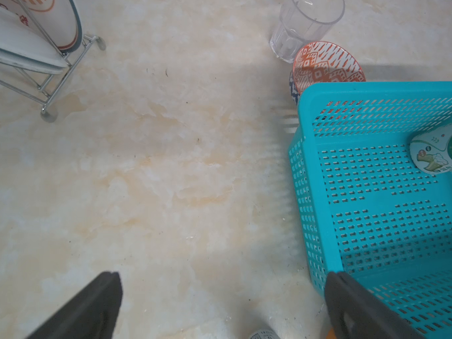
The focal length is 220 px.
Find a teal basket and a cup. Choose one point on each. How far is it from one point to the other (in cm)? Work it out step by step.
Teal basket: pixel (426, 237), depth ~ 33.9 cm
Cup: pixel (300, 20), depth ~ 29.7 cm
Difference in the image plane ~ 35.3 cm
Depth difference = 33.9 - 29.7 = 4.2 cm
Straight-line distance = sqrt(difference in the image plane**2 + depth difference**2) = sqrt(35.3**2 + 4.2**2) = 35.5 cm
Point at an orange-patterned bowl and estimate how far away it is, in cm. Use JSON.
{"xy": [325, 63], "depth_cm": 33.7}
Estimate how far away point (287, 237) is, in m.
0.300
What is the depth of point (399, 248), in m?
0.326
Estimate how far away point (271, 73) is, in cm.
36.2
